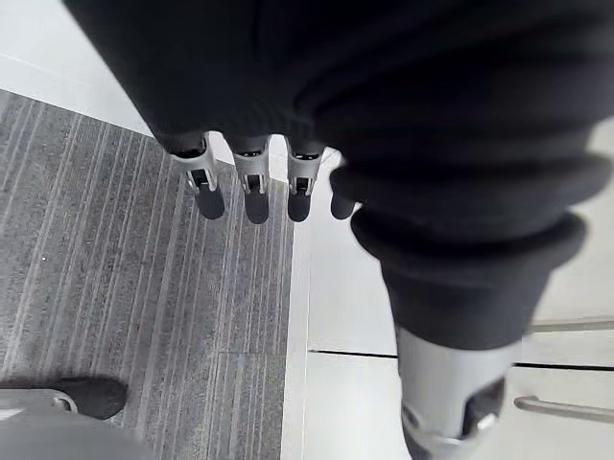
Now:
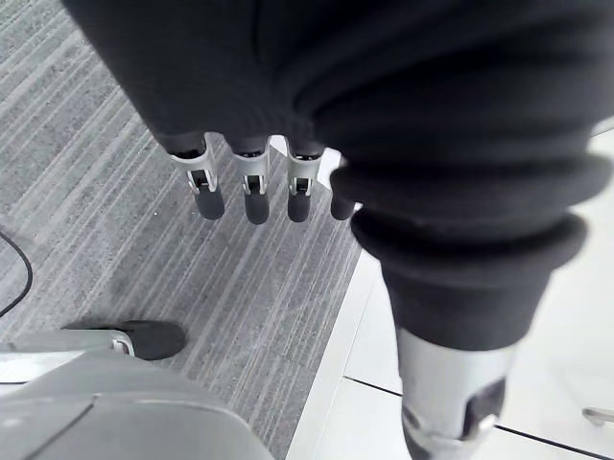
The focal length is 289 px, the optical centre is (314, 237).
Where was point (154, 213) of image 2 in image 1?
[41, 259]
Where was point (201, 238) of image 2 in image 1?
[109, 267]
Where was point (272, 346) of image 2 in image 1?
[231, 347]
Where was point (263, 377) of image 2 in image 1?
[231, 380]
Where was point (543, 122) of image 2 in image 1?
on the gripper
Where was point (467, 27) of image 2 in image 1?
on the gripper
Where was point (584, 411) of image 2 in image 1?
hidden
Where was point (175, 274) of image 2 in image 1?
[92, 316]
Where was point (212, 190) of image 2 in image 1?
on the gripper
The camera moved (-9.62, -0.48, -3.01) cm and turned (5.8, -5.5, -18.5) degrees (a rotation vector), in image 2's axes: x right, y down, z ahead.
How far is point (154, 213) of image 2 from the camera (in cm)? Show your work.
In image 1: (41, 259)
Lens distortion: small
Without the rotation = (41, 259) rotated by (-5.8, 5.5, 18.5) degrees = (91, 208)
Parallax in x = 91 - 154 = -63 px
Pixels from centre = 91 - 314 = -223 px
Depth = (focal length · move right - pixels from centre · move ahead) / parallax = (289 · (-9.62) - (-223) · (-3.01)) / (-63) = (-2780.18 - 671.23) / (-63) = -3451.41 / (-63) = 54.8 cm
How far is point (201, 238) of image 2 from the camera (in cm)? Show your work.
In image 1: (109, 267)
Lens distortion: small
Without the rotation = (109, 267) rotated by (-5.8, 5.5, 18.5) degrees = (144, 235)
Parallax in x = 144 - 201 = -57 px
Pixels from centre = 144 - 314 = -170 px
Depth = (focal length · move right - pixels from centre · move ahead) / parallax = (289 · (-9.62) - (-170) · (-3.01)) / (-57) = (-2780.18 - 511.7) / (-57) = -3291.88 / (-57) = 57.8 cm
